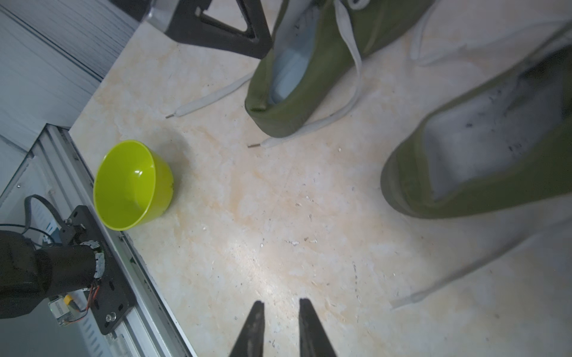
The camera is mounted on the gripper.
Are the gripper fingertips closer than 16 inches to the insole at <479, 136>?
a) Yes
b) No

a

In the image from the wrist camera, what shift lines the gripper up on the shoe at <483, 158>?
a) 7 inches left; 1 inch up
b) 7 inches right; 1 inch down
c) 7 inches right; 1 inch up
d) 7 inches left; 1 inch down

c

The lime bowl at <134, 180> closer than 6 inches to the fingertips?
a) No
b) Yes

a

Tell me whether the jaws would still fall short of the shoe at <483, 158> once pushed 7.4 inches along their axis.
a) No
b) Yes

a

